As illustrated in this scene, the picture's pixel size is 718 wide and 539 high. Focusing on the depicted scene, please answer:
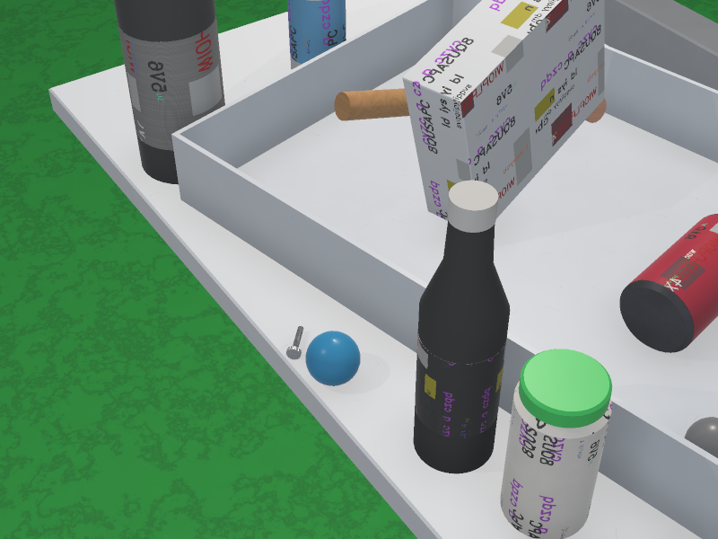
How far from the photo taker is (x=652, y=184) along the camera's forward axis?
3.410ft

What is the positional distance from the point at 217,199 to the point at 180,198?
6.3cm

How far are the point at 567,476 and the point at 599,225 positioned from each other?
0.359 m

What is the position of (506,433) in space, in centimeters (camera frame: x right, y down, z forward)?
(11.1, 12.3, 81.4)

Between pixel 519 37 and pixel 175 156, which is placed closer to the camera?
pixel 519 37

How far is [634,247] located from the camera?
3.183 feet

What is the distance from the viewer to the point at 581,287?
930 mm

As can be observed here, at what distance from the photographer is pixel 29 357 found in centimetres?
213.0

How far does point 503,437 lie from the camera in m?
0.812

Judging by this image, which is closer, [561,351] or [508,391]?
[561,351]

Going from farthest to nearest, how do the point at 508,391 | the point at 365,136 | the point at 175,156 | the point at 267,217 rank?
1. the point at 365,136
2. the point at 175,156
3. the point at 267,217
4. the point at 508,391

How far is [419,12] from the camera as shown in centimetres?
116.7

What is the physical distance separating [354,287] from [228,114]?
0.772ft

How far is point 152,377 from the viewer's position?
208.9 centimetres

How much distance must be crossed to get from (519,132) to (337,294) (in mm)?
208

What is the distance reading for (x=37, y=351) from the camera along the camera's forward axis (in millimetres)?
2143

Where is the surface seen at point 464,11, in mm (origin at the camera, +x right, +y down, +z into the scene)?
(117, -286, 1201)

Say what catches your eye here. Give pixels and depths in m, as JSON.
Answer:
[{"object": "jar", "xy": [556, 443], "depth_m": 0.670}, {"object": "ball", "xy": [333, 358], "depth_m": 0.823}]
